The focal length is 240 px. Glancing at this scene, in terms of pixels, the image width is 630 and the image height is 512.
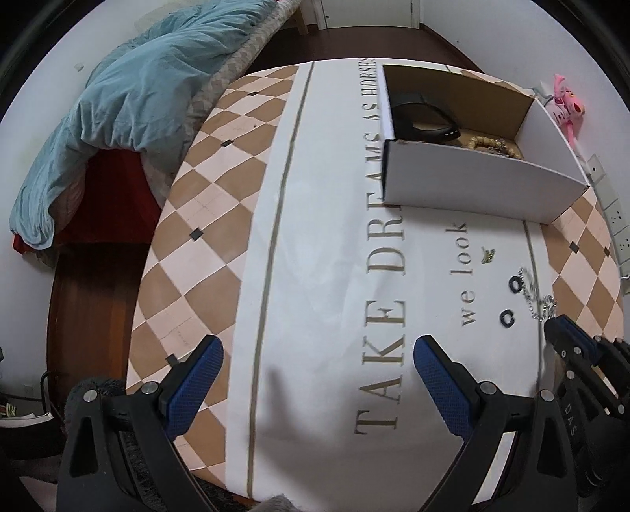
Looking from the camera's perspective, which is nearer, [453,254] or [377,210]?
[453,254]

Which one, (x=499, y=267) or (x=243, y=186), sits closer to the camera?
(x=499, y=267)

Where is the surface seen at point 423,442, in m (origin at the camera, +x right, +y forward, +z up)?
(0.074, 0.124, -0.121)

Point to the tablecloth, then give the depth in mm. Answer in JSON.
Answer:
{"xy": [327, 236], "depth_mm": 186}

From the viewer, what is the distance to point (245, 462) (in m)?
0.137

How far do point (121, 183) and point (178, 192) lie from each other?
25.6 cm

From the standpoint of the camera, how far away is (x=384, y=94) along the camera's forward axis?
0.136 m

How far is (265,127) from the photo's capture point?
0.247 m

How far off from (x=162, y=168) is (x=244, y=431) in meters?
0.374

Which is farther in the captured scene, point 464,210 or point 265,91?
point 265,91

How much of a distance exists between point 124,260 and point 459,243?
3.830ft

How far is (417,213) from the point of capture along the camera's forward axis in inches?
7.06

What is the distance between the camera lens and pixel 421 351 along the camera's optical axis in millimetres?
105

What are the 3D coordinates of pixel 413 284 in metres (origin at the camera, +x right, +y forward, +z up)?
(0.069, 0.163, -0.012)

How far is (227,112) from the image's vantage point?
0.915ft

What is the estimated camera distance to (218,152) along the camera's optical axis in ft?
0.808

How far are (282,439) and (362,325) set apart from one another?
103 mm

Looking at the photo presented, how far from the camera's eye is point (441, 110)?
158 millimetres
